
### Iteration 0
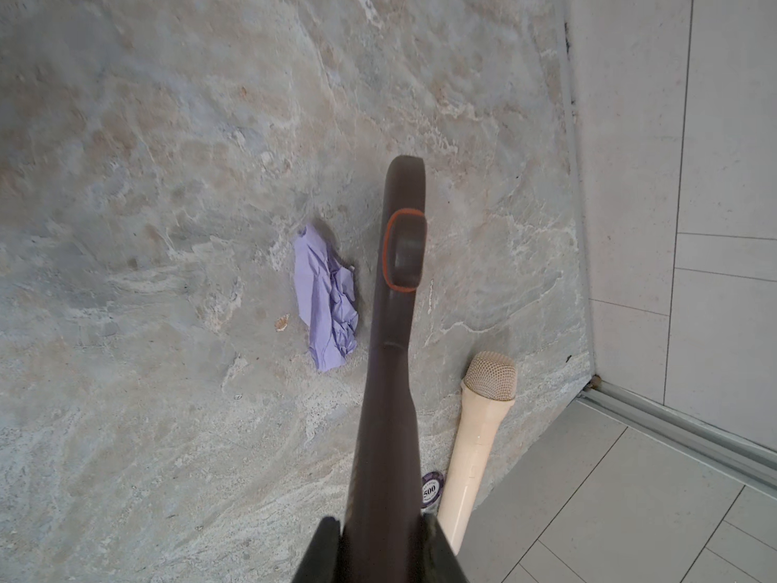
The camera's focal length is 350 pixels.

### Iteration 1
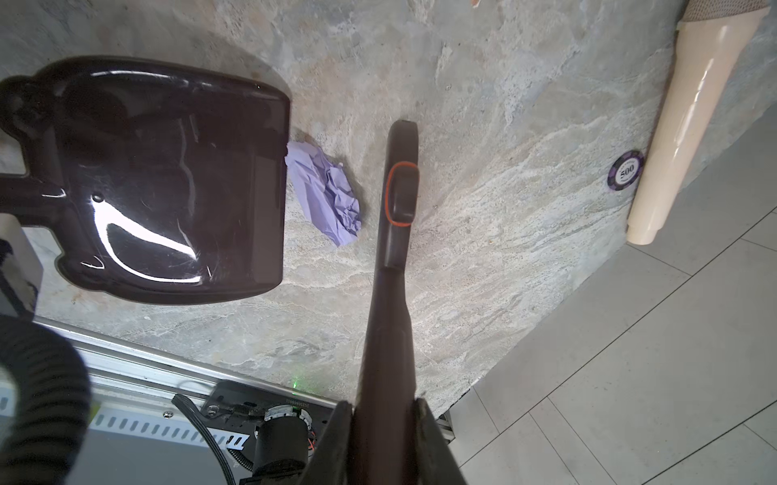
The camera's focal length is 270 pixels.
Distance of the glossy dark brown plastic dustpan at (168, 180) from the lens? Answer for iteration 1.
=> The depth is 20.0 centimeters.
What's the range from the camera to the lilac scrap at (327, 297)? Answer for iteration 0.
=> 22.6 centimeters or so.
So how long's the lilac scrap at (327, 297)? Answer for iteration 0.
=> 8.7 centimeters.
